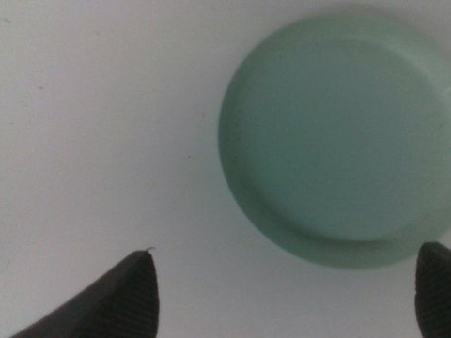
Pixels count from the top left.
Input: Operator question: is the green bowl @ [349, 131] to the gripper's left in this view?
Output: no
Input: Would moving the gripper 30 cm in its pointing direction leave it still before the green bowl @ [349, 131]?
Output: no
